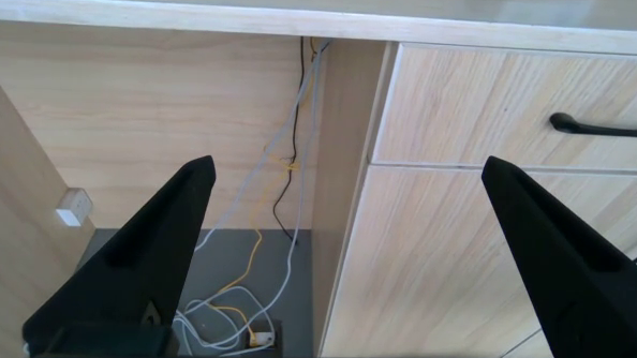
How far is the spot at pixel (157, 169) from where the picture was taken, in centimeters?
102 cm
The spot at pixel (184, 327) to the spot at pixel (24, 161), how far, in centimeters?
60 cm
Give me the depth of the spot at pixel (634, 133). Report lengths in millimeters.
333 mm
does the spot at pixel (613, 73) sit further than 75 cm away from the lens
no
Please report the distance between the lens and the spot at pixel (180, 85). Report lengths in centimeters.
82 cm
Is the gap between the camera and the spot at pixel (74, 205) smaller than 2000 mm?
yes
